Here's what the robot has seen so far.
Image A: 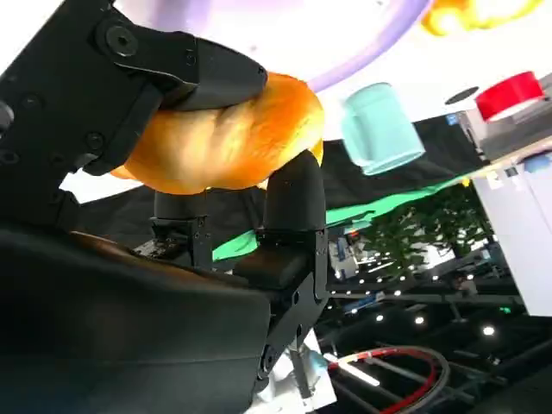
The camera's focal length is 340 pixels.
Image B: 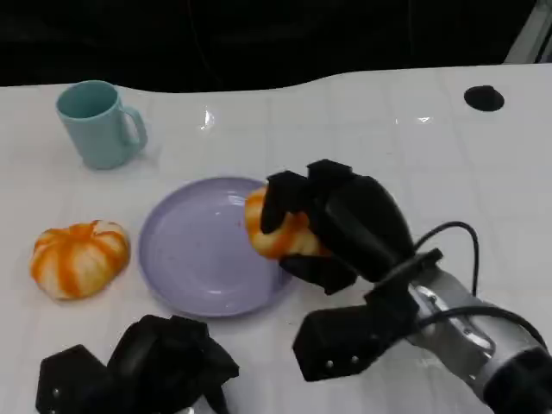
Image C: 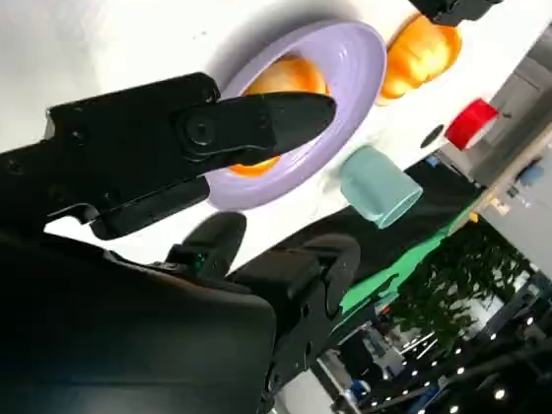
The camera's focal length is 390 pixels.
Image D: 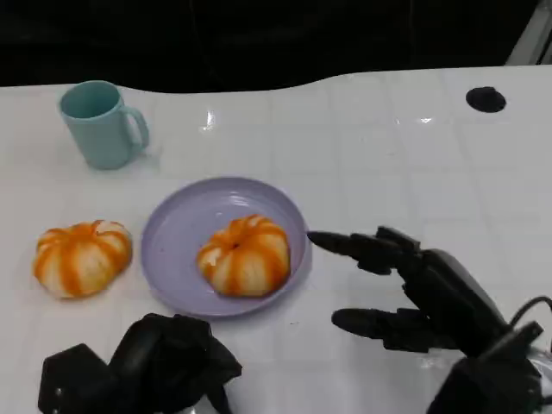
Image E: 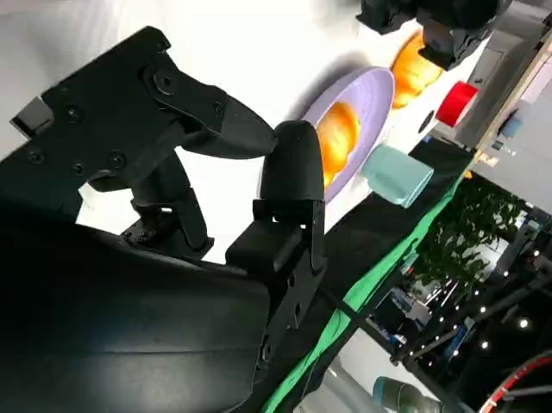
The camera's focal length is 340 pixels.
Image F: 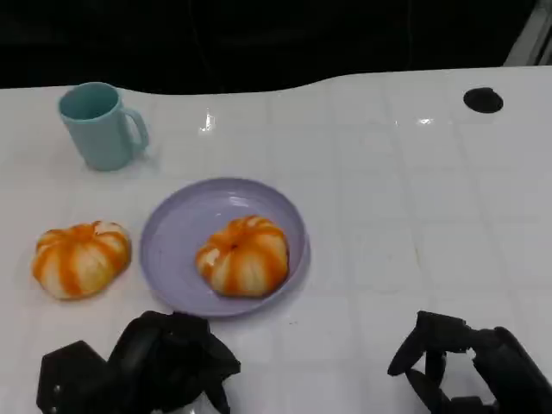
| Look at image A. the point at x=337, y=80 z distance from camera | 1.0 feet |
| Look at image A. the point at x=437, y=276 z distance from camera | 16.3 feet |
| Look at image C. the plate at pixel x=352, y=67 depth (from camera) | 1.1 feet |
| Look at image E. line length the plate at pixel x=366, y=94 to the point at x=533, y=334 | 20.0 feet |
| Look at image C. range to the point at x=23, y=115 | 0.6 feet |
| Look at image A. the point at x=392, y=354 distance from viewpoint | 17.6 feet |
